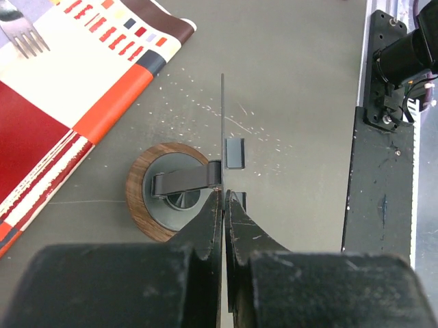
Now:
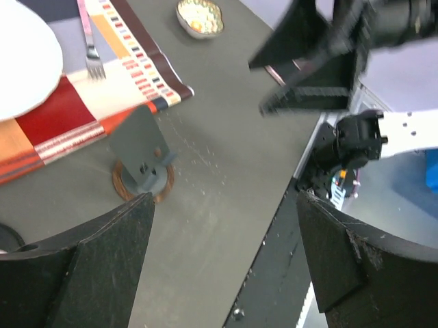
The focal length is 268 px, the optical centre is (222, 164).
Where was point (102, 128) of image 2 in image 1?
[84, 138]
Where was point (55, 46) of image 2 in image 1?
out of view
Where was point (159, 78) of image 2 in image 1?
[133, 20]
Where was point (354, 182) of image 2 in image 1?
[426, 85]
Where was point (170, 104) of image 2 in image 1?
[167, 59]
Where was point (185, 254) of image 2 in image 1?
hidden
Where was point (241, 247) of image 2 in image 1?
[324, 224]
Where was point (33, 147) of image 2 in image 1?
out of view
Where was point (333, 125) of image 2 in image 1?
[389, 12]
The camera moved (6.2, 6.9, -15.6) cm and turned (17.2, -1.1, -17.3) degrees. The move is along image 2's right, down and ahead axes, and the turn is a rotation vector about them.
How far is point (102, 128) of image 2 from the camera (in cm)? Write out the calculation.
Same point in image 1: (84, 138)
Lens distortion: small
Without the rotation = (84, 138) rotated by (-17.2, 1.1, 17.3) degrees = (93, 179)
Disparity in y = 179 - 128 = 51 px
Pixels from centre = 179 - 164 = 15 px
Depth = (focal length · move down - pixels from centre · move ahead) / disparity = (268 · 6.9 - 15 · (-15.6)) / 51 = (1849.2 - (-234)) / 51 = 2083.2 / 51 = 40.8 cm
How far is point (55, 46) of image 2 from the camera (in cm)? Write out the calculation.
Same point in image 1: out of view, so can't triangulate
Depth by eye ≈ 39.0 cm
